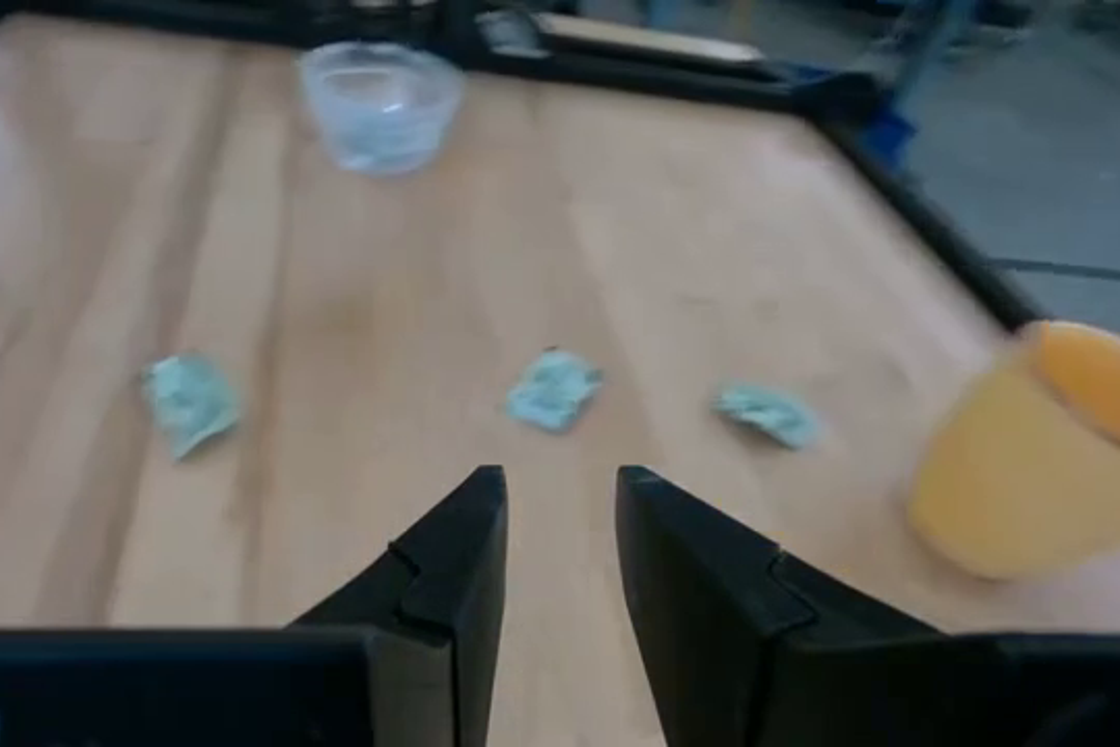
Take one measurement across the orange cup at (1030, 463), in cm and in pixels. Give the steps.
True size ≈ 11.0 cm
Edges: (1030, 326), (1030, 573)
Size in pixels = 573 - 326 = 247 px
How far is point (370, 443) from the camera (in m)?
0.305
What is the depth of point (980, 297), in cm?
49.6
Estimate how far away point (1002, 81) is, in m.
4.010
